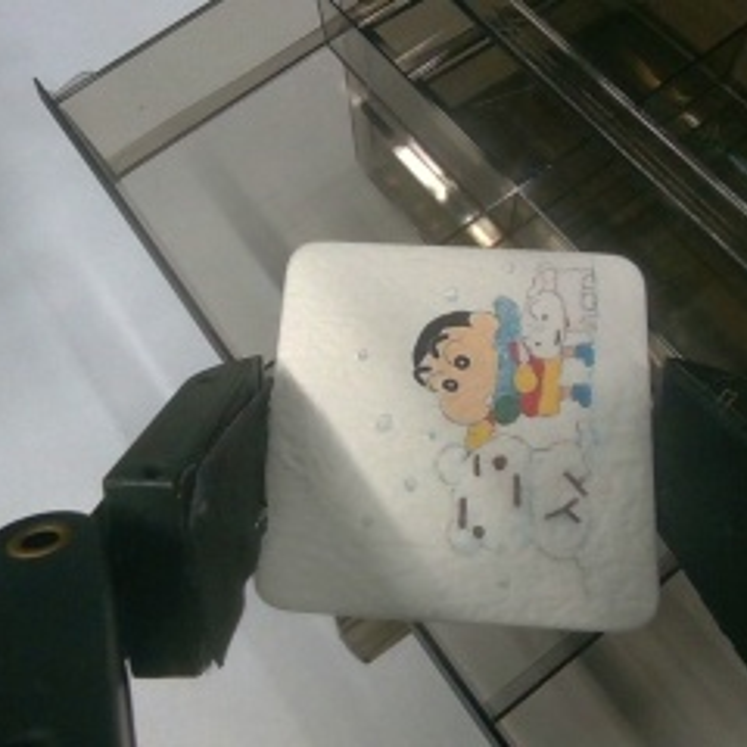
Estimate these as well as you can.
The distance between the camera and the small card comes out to 3.4 in.
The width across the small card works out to 1.9 in.
